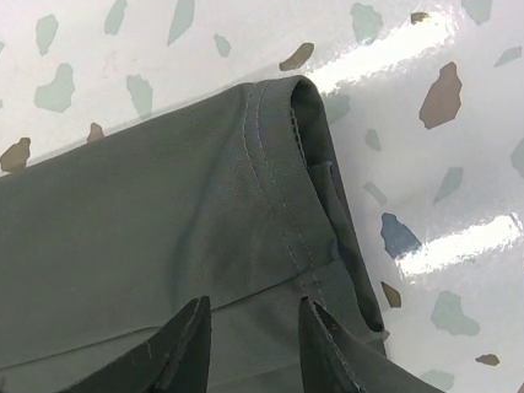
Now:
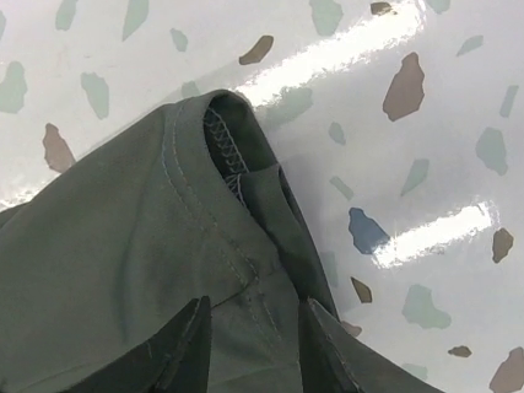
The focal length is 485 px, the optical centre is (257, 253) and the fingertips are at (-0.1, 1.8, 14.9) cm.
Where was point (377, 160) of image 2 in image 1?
[411, 167]
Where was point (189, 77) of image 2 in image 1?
[230, 82]
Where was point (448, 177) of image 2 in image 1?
[482, 186]
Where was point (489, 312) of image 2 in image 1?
[518, 321]
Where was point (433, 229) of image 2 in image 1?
[465, 236]
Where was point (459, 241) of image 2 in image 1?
[491, 249]
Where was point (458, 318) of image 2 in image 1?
[487, 326]
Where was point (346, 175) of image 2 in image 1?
[380, 180]
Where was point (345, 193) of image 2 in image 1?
[378, 198]
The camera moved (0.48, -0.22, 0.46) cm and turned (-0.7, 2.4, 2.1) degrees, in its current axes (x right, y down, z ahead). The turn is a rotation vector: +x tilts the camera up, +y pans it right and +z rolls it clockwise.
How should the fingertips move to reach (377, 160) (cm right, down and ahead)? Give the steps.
Same point in image 1: (411, 167)
Lens distortion: small
Without the rotation = (411, 167) rotated by (0.7, -2.4, -2.1) degrees = (386, 157)
Disparity in x = 386 - 377 = 9 px, too small to triangulate
Estimated depth ≈ 17.5 cm
Right of the camera = (x - centre x) × depth / focal length = (377 - 257) × 17.5 / 485 = 4.3 cm
Down from the camera = (y - centre y) × depth / focal length = (160 - 253) × 17.5 / 485 = -3.4 cm
From the fingertips = (right, down, depth) - fingertips = (4.3, -3.4, 17.5) - (-0.1, 1.8, 14.9) = (4.4, -5.2, 2.6) cm
Between the fingers? no
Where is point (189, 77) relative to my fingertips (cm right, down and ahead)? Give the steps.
Same point in image 1: (230, 82)
Lens distortion: small
Without the rotation = (230, 82) rotated by (0.7, -2.4, -2.1) degrees = (203, 76)
Disparity in x = 203 - 189 = 14 px
Pixels from centre = 203 - 257 = -54 px
Depth = (focal length × move right - pixels from centre × move ahead) / disparity = (485 × 0.48 - (-54) × 0.46) / 14 = (232.8 - (-24.84)) / 14 = 257.64 / 14 = 18.4 cm
Right of the camera = (x - centre x) × depth / focal length = (189 - 257) × 18.4 / 485 = -2.6 cm
Down from the camera = (y - centre y) × depth / focal length = (77 - 253) × 18.4 / 485 = -6.7 cm
From the fingertips = (right, down, depth) - fingertips = (-2.6, -6.7, 18.4) - (-0.1, 1.8, 14.9) = (-2.5, -8.5, 3.5) cm
Between the fingers? no
